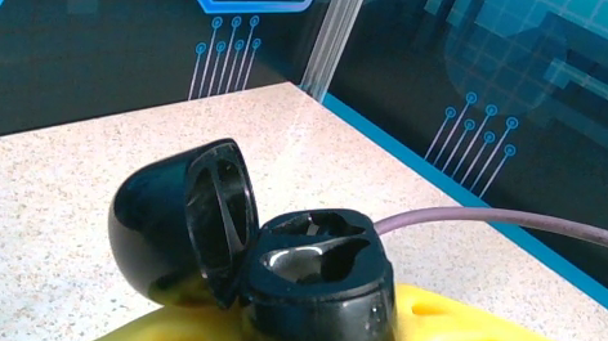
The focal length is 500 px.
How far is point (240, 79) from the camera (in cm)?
81.0
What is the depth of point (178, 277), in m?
0.069
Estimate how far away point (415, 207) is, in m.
0.709
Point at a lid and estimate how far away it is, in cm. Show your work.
Pixel: (183, 223)
Edge pixels: (167, 158), (203, 303)
Size in pixels = √((203 − 167)² + (303 − 158)²) = 149 px
Actual size ≈ 2.2 cm
Depth = focal length × actual size / size in pixels = 500 × 2.2 / 149 = 7.4 cm
